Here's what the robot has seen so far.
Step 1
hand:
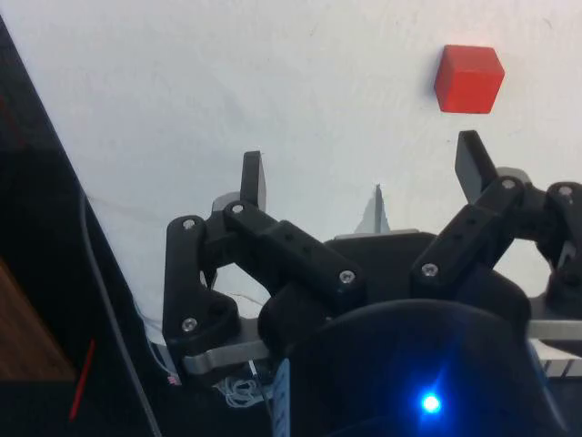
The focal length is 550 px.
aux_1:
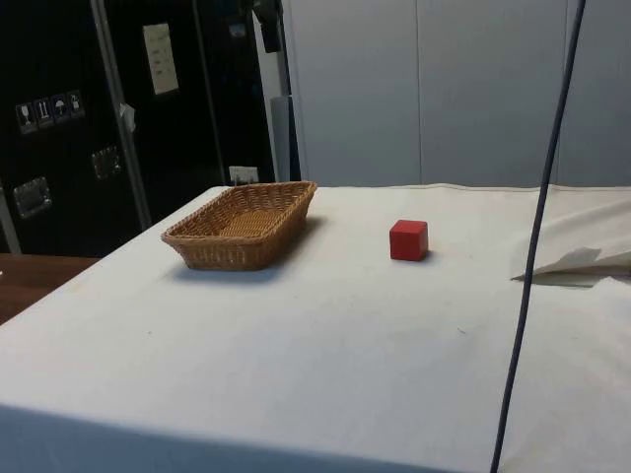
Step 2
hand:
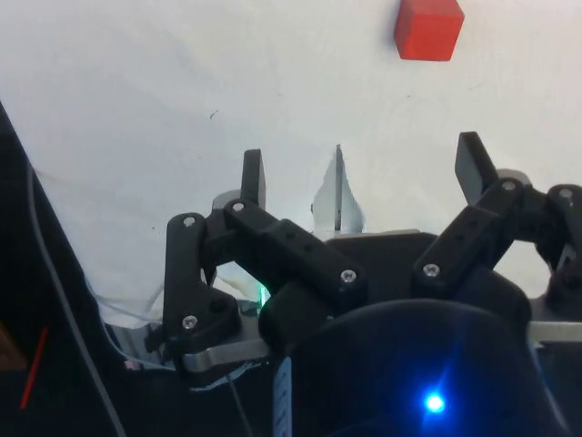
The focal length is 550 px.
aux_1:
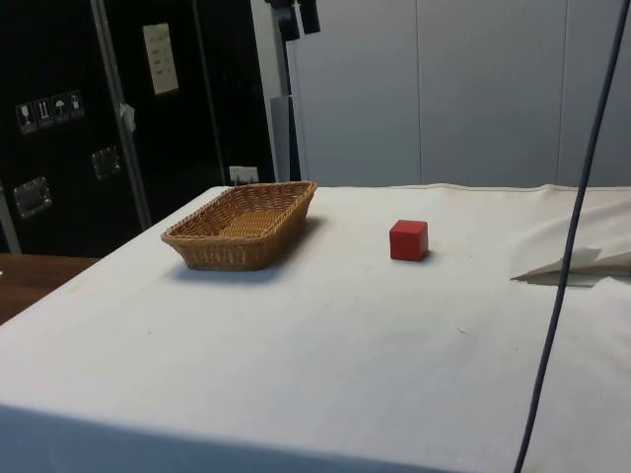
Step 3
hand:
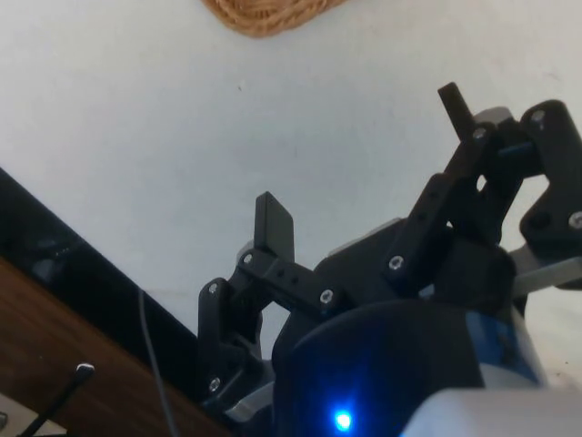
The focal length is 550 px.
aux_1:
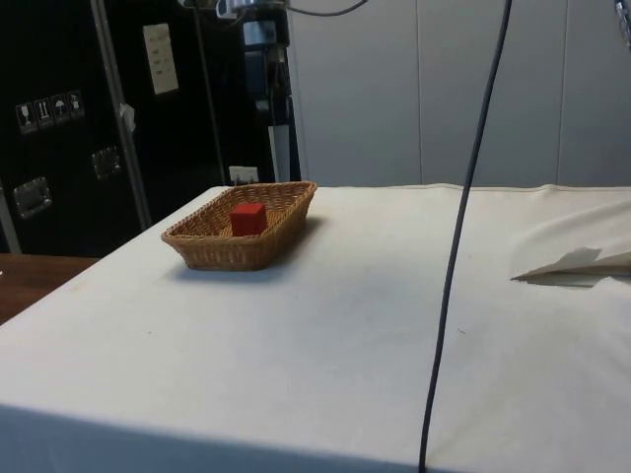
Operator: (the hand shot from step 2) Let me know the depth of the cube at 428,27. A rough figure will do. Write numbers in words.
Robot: fifty-two centimetres
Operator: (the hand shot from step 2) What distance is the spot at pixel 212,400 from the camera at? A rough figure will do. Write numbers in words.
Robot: one hundred five centimetres
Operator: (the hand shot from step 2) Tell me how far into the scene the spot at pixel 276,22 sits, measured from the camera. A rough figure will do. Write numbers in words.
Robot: fifty-six centimetres
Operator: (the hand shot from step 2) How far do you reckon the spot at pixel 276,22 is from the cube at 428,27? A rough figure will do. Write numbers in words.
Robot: fifteen centimetres
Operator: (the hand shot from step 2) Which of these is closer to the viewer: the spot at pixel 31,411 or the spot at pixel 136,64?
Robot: the spot at pixel 136,64
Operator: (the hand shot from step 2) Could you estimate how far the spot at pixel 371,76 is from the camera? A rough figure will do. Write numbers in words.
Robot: sixty-one centimetres
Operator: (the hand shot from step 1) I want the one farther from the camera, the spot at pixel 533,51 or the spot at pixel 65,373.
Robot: the spot at pixel 65,373
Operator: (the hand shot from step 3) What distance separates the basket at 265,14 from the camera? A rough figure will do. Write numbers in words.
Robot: thirty-seven centimetres
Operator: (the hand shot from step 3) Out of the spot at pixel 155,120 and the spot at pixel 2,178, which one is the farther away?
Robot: the spot at pixel 2,178
